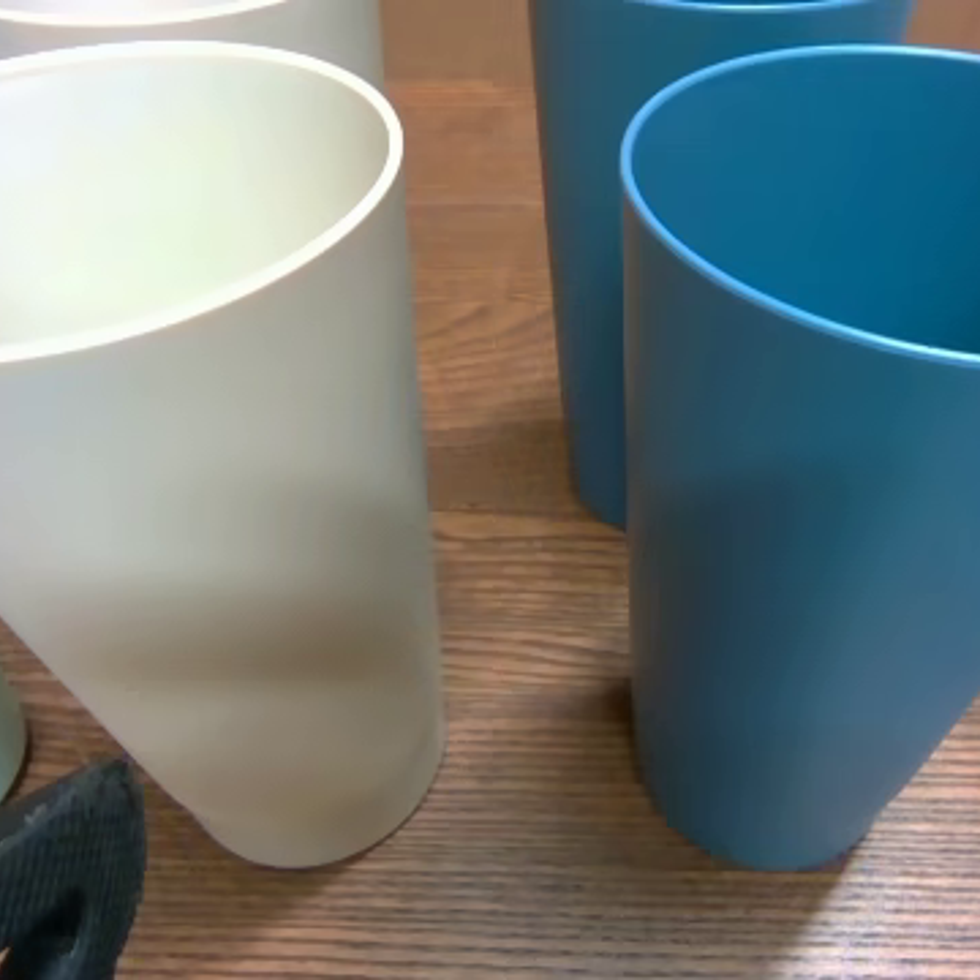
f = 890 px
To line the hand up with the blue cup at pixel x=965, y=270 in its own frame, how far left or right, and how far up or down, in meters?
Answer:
Right 0.074 m; up 0.036 m.
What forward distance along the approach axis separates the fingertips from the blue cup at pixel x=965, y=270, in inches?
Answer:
Approx. 3.9 in.
